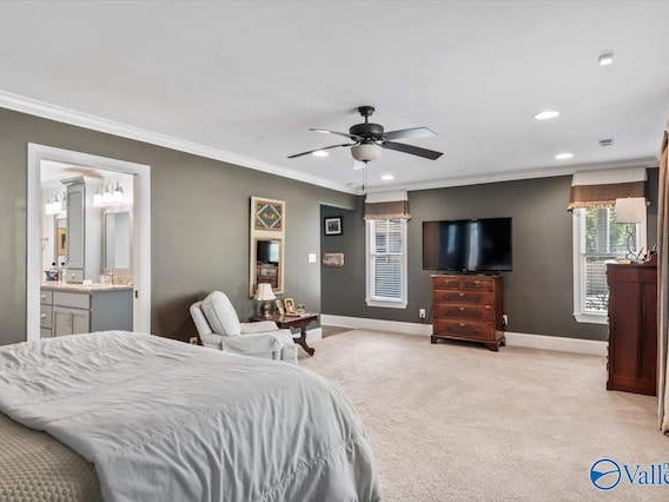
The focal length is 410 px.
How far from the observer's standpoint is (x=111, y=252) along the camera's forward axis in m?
5.85

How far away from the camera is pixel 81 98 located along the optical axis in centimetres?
310

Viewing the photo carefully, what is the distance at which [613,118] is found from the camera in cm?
354

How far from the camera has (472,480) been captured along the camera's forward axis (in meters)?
2.35

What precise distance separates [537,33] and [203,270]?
12.2 feet

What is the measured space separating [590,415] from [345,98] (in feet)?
10.3

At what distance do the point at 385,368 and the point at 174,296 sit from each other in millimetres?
2413

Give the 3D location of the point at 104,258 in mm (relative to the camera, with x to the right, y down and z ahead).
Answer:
(-3254, 107, 5863)

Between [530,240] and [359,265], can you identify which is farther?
[359,265]

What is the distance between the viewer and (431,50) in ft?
7.77

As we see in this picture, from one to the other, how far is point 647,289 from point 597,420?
135 cm

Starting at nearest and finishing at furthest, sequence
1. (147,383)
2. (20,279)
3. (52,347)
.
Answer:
(147,383), (52,347), (20,279)

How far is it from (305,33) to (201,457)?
2.03 metres

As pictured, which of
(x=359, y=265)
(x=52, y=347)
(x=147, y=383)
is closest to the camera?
(x=147, y=383)

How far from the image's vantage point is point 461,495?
2.20m

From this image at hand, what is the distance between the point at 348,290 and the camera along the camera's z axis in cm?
752

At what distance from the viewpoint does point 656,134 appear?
158 inches

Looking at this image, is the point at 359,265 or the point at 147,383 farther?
the point at 359,265

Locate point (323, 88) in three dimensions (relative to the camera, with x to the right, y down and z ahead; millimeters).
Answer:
(-78, -1126, 2883)

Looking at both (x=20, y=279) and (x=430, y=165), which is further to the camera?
(x=430, y=165)

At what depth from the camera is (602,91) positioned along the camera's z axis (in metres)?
2.95

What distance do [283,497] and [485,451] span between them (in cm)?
171

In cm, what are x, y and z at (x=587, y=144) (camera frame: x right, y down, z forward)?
(266, -112, 437)
